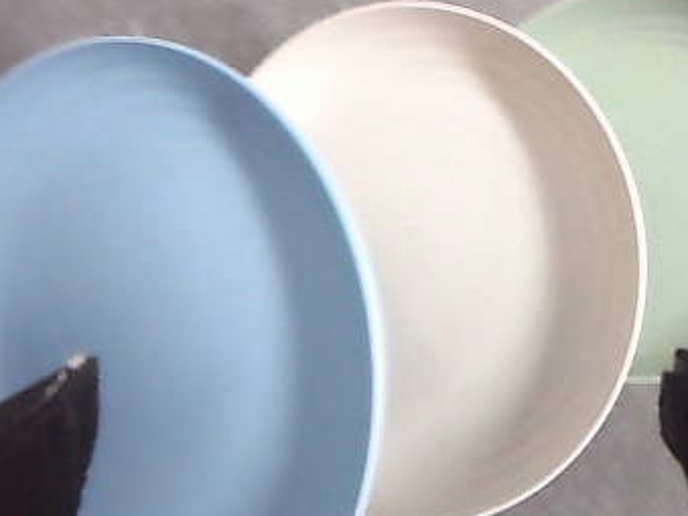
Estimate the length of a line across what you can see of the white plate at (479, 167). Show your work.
Actual span ≈ 18.6 cm
Opposite edges: (410, 3), (538, 488)
Span in the image = sqrt((538 - 410)^2 + (488 - 3)^2) = 502 px
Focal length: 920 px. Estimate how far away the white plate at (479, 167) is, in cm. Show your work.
Distance from the camera = focal length * actual span / span in the image = 920 * 18.6 / 502 = 34.1 cm
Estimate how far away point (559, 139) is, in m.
0.343
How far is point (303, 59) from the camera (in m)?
0.388
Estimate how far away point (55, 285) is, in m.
0.328
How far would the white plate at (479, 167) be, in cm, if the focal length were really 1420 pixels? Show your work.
Distance from the camera = focal length * actual span / span in the image = 1420 * 18.6 / 502 = 52.6 cm
